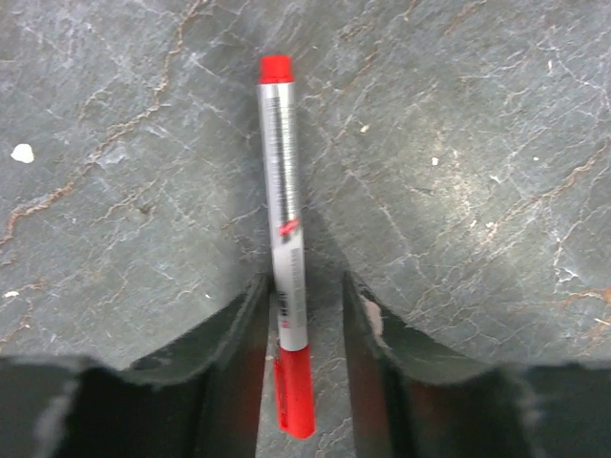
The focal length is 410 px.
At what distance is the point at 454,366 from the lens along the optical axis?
6.9 centimetres

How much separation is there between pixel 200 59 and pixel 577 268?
0.150 m

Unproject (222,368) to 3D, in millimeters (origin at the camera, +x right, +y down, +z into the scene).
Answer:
(-14, 24, 70)

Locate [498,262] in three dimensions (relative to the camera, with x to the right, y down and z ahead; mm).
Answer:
(70, 12, 149)

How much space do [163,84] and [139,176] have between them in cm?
3.1

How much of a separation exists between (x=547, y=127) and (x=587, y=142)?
0.050 ft

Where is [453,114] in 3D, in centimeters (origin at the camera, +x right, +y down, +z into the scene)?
(4.8, -3.7, 13.1)

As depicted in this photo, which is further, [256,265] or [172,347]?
[256,265]

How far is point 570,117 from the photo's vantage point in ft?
0.431

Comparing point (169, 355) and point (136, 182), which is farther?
point (136, 182)

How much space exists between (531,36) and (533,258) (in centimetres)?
7.5

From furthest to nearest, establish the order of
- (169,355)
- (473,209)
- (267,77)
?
1. (473,209)
2. (267,77)
3. (169,355)

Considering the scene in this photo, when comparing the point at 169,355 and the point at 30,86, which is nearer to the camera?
the point at 169,355

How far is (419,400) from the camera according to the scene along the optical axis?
4.5 centimetres

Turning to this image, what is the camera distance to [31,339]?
0.527 feet

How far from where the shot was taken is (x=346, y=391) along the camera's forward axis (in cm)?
16.9

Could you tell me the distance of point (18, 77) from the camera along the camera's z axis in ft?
0.420

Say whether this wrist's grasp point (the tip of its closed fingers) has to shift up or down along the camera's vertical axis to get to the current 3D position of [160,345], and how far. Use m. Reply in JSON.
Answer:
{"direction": "down", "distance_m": 0.027}

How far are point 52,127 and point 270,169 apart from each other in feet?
0.237

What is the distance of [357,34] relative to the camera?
0.405 ft

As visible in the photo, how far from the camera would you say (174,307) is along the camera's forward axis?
0.156m

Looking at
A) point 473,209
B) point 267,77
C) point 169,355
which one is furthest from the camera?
point 473,209

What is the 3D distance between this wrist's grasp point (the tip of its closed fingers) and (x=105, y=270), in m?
0.073

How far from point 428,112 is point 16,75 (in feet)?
0.423

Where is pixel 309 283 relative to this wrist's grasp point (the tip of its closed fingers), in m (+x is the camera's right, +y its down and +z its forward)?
(0.002, 0.001, 0.003)

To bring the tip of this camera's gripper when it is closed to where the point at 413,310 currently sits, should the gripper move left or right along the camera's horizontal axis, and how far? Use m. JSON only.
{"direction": "right", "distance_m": 0.041}

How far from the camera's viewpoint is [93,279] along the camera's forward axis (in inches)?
5.97
